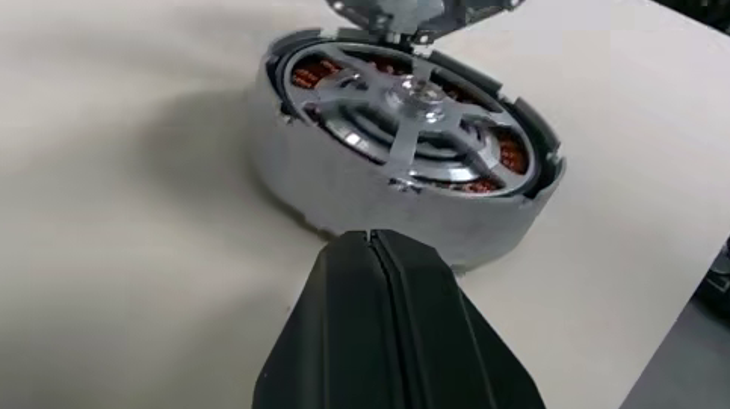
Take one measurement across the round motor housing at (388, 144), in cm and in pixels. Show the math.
True size ~ 8.7 cm
Edge pixels: (249, 105), (553, 190)
Size in pixels = sqrt((553 - 249)**2 + (190 - 105)**2) = 316 px
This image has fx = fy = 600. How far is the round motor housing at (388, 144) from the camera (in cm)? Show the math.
Distance = focal length * true size / size in pixels = 600 * 8.7 / 316 = 16.5 cm
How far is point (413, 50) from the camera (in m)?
0.20
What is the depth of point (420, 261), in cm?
7.8
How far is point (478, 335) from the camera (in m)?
0.07
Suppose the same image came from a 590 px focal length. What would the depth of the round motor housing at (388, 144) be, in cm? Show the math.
Distance = focal length * true size / size in pixels = 590 * 8.7 / 316 = 16.2 cm
